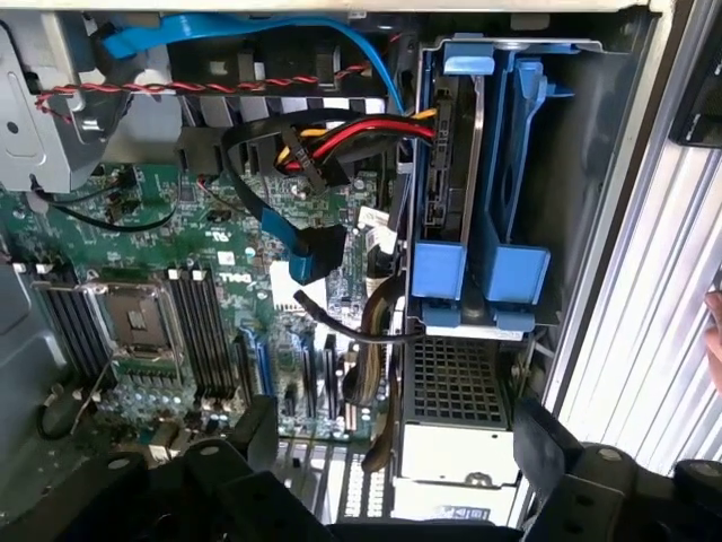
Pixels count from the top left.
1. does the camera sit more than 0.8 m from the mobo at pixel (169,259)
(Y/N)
N
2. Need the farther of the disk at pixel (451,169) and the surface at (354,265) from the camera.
surface at (354,265)
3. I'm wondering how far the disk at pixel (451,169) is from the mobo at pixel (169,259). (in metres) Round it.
0.28
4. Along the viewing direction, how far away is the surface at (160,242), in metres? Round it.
0.36
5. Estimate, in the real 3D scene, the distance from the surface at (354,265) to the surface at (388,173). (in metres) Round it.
0.08
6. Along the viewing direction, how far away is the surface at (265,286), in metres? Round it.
0.37
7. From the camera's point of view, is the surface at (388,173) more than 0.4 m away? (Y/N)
N
